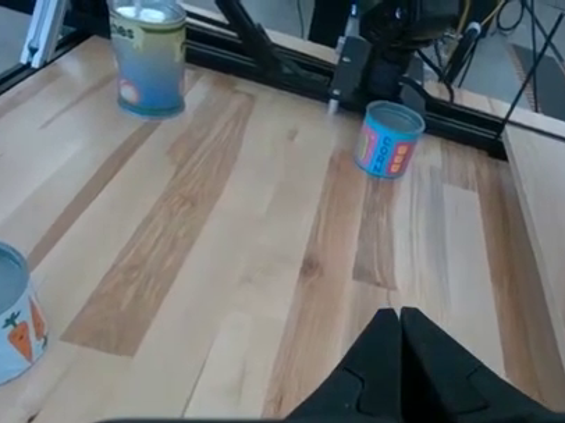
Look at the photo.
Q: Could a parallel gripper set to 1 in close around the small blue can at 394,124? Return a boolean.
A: False
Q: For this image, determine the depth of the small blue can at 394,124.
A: I'd estimate 50.7 cm.
